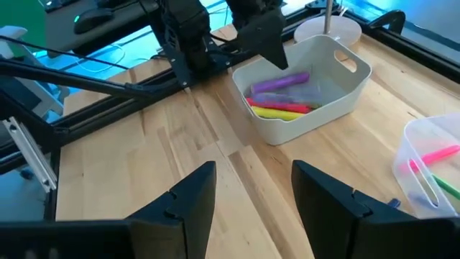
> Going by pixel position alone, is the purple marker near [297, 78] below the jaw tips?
no
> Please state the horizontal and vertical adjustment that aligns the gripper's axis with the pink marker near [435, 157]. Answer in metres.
0.272 m right, then 0.094 m down
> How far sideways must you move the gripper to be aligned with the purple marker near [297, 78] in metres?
0.115 m right
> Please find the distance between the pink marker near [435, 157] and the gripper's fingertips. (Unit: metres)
0.347 m
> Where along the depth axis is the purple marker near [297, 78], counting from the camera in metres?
0.455 m
